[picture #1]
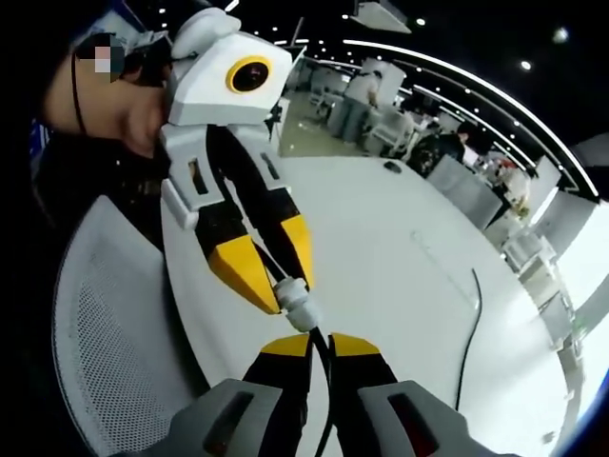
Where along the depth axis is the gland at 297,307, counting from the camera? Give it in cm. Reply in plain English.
The gland at 297,307 sits 10.3 centimeters from the camera.
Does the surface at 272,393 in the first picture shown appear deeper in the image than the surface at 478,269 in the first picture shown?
No.
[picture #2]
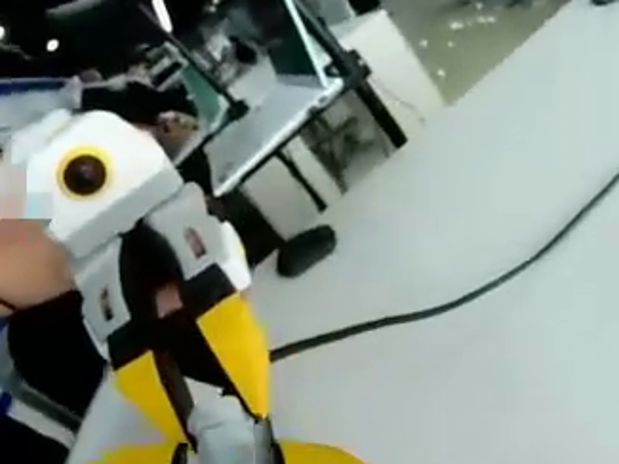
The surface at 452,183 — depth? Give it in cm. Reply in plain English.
The depth at the surface at 452,183 is 50.3 centimeters.
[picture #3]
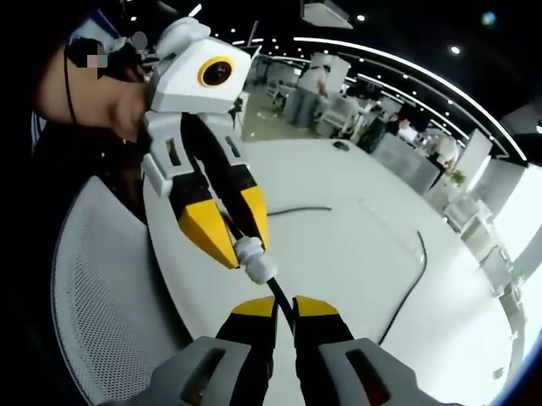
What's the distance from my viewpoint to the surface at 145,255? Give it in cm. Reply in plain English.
From where the picture was taken, the surface at 145,255 is about 25.8 centimeters away.
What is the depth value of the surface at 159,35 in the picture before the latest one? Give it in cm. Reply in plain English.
The surface at 159,35 in the picture before the latest one is at a depth of 128.2 centimeters.
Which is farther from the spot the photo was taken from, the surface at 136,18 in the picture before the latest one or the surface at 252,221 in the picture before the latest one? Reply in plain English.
From the camera's viewpoint, the farther of the surface at 136,18 in the picture before the latest one and the surface at 252,221 in the picture before the latest one is the surface at 252,221 in the picture before the latest one.
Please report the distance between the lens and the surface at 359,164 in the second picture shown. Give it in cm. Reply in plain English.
The depth at the surface at 359,164 in the second picture shown is 238.6 centimeters.
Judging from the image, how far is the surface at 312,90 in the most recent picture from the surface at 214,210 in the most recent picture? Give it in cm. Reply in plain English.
The surface at 214,210 in the most recent picture lies at a distance from the surface at 312,90 in the most recent picture of about 347.9 centimeters.
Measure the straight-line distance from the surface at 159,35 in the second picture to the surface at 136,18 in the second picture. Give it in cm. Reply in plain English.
The distance separating the surface at 159,35 in the second picture and the surface at 136,18 in the second picture is roughly 12.2 centimeters.
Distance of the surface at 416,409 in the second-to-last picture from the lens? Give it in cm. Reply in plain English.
From where the picture was taken, the surface at 416,409 in the second-to-last picture is about 30.2 centimeters away.
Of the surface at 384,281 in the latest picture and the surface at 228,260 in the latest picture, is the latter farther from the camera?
No.
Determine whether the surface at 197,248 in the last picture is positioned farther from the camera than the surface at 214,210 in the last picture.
Yes.
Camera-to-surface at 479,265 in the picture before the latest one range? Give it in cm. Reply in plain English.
The distance between the lens and the surface at 479,265 in the picture before the latest one is 38.0 centimeters.
